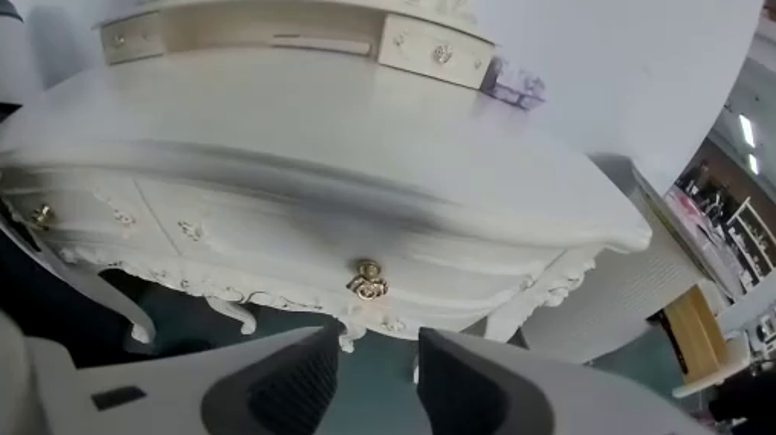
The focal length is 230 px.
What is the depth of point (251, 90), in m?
0.183
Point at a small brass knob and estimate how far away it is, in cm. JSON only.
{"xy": [367, 283], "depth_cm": 16.8}
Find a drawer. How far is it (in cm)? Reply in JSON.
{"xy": [419, 46], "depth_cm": 29.1}
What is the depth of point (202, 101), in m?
0.159
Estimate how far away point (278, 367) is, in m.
0.067
